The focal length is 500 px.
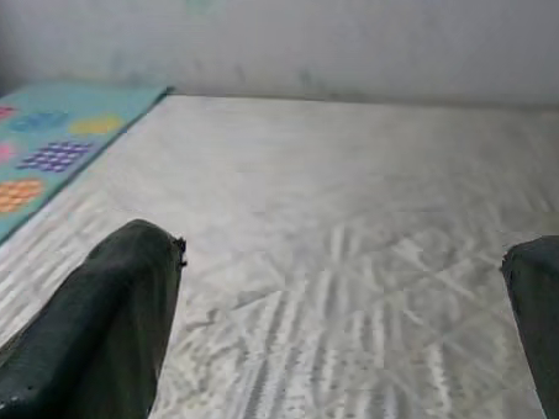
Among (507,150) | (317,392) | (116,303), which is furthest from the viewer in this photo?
(507,150)

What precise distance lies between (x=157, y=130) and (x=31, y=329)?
45.49 inches

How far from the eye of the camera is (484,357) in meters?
0.571

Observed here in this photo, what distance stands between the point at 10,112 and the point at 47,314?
138.0 cm

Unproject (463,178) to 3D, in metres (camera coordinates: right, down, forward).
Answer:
(0.345, -0.059, 0.935)

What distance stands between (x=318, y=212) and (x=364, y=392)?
1.211ft

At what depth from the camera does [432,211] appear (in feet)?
2.765

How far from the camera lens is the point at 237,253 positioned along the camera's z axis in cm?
76.3

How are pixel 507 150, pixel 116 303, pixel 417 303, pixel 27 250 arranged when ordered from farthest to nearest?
pixel 507 150
pixel 27 250
pixel 417 303
pixel 116 303

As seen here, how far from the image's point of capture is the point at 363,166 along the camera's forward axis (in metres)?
0.986

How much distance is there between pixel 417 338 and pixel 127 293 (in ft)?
1.899

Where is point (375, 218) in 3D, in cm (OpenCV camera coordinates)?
(16.0, 1.6, 83.0)

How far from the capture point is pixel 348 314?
0.640 m

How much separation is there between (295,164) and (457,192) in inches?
12.31

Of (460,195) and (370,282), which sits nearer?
(370,282)

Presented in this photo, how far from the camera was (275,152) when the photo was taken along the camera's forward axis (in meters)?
1.054

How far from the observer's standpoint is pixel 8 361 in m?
0.060

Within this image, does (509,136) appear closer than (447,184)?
No

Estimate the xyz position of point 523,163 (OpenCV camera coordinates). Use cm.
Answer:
(48.3, -9.1, 98.0)

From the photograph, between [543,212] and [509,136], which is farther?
[509,136]

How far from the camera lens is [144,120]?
4.037 feet

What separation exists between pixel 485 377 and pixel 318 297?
0.226m

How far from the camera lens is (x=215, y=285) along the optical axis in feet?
2.305
